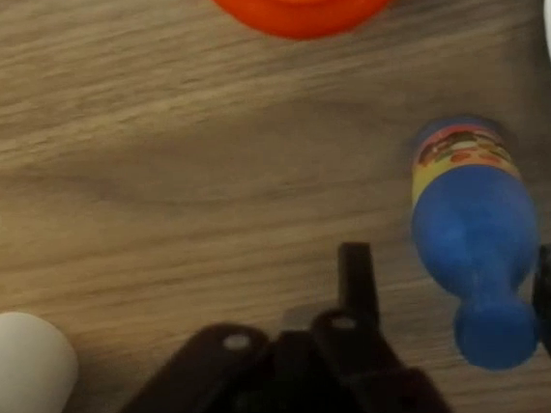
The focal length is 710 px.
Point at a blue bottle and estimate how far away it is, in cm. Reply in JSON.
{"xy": [476, 227], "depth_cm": 16.4}
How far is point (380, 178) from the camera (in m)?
0.25
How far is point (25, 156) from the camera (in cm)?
25.9
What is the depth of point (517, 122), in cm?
23.7
